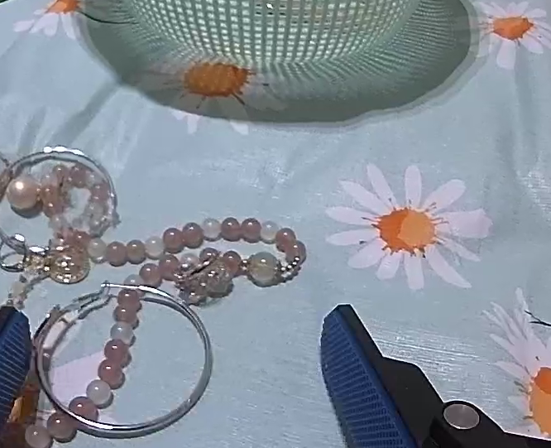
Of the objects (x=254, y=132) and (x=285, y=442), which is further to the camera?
(x=254, y=132)

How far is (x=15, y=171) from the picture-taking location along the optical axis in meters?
0.168

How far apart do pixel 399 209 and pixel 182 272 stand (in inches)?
2.91

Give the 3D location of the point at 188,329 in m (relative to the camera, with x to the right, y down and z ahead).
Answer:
(-0.023, 0.028, 0.133)

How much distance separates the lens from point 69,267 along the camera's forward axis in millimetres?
145

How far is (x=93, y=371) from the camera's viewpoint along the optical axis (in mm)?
120

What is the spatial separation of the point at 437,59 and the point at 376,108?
5.3 cm

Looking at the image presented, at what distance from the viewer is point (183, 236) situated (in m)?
0.157

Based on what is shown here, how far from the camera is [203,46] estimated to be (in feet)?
0.688

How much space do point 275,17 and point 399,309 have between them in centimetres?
11.6

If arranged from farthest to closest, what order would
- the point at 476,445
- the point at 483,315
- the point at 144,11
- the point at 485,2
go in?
1. the point at 485,2
2. the point at 144,11
3. the point at 483,315
4. the point at 476,445

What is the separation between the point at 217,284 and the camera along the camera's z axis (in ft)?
0.475

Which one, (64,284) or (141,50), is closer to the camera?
(64,284)

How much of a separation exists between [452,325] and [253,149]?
94 millimetres

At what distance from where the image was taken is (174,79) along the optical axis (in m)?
0.209

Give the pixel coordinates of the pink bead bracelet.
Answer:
(213, 256)

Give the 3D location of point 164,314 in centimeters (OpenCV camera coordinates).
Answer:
(-3.0, 2.5, 13.6)

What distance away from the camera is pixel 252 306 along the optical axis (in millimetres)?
140
